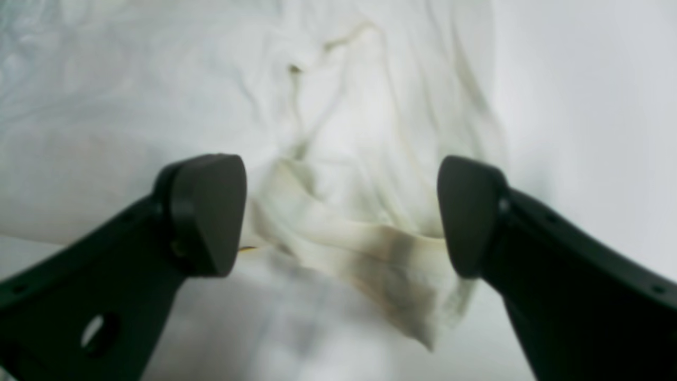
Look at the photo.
Prompt: Determine the distance from the surface at (143,93) to the surface at (173,101).
Response: 2.7 centimeters.

Prompt: Given 50 centimeters, is the surface at (143,93) nearer the camera than that?
Response: Yes.

Prompt: Give the depth of the surface at (173,101) relative to the camera.
Response: 23.7 centimeters.

